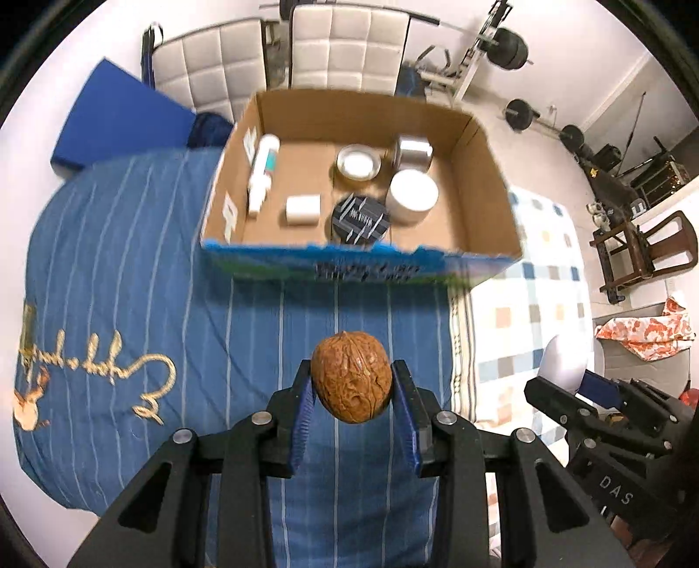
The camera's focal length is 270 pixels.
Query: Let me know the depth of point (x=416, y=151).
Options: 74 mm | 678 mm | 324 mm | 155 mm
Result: 324 mm
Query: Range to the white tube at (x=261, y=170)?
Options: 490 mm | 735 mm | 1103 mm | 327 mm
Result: 327 mm
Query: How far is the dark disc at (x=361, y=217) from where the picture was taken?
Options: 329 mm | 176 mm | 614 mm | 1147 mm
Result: 329 mm
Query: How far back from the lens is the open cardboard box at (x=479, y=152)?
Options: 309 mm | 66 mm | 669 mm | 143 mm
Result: 309 mm
